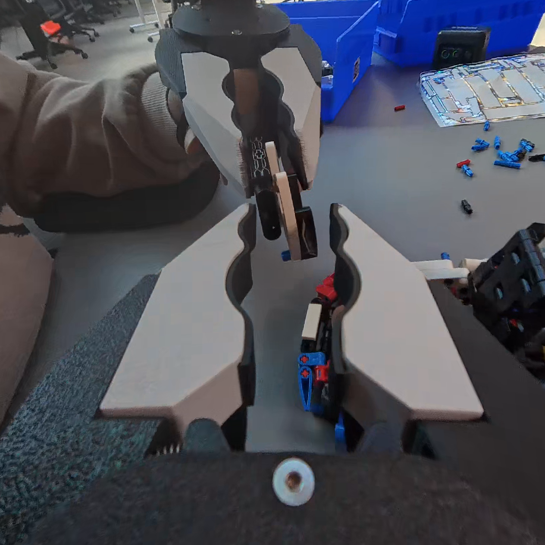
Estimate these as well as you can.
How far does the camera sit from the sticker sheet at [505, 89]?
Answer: 42.4 cm
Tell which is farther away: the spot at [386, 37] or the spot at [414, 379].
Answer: The spot at [386, 37]
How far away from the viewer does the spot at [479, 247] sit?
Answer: 26.3 cm
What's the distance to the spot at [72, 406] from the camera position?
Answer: 6.8 cm
